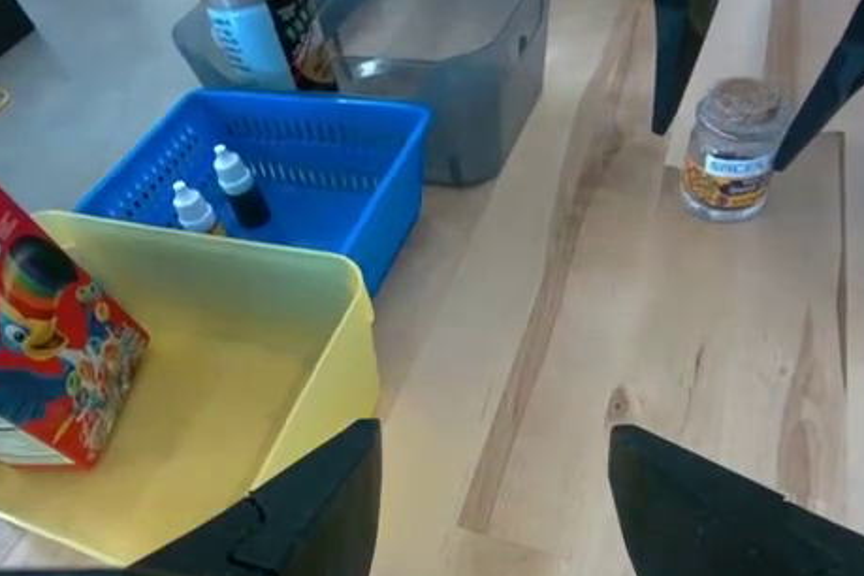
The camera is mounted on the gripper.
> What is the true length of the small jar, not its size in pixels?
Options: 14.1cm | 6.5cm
6.5cm
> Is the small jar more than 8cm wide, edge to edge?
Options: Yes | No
No
